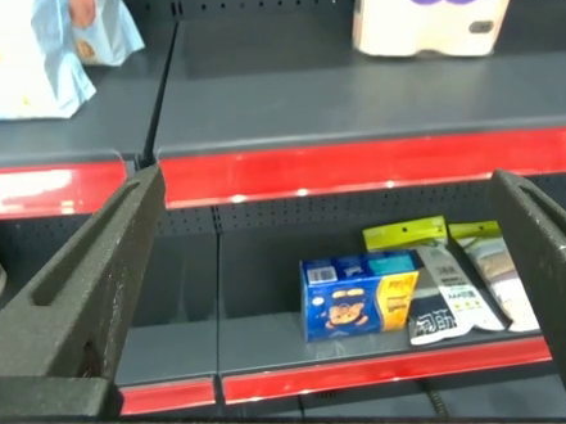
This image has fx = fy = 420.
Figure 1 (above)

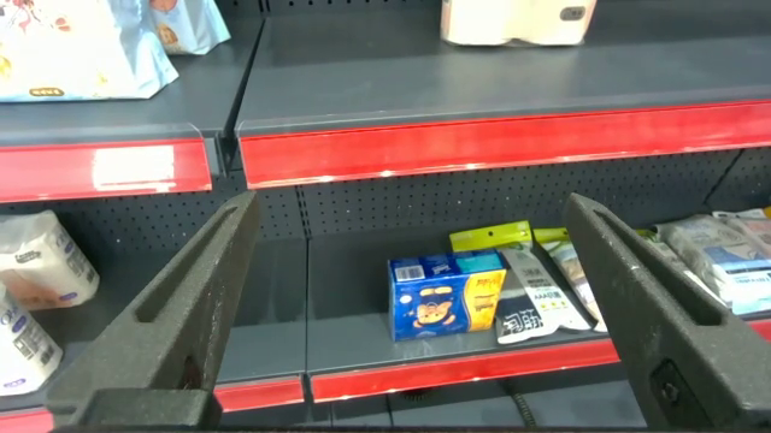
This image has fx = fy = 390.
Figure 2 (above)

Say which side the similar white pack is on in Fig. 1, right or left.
right
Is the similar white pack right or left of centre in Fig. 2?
left
